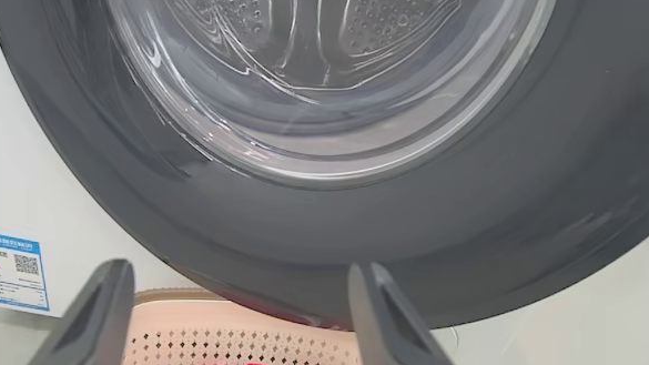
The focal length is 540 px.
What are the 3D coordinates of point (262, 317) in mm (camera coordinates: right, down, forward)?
(-57, 126, 494)

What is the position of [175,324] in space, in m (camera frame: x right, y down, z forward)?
(-0.136, 0.131, 0.478)

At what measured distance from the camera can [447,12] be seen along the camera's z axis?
0.413 m

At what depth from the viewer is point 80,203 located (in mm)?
501

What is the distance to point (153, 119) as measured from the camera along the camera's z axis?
42.8 centimetres

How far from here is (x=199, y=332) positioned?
482 mm

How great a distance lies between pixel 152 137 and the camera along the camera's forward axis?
43.1 cm

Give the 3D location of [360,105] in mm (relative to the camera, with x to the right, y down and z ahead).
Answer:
(27, -61, 454)

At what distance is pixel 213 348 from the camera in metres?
0.484

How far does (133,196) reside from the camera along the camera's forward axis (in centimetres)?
43.0

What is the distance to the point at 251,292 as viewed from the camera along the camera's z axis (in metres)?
0.417

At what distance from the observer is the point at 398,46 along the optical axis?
0.436m
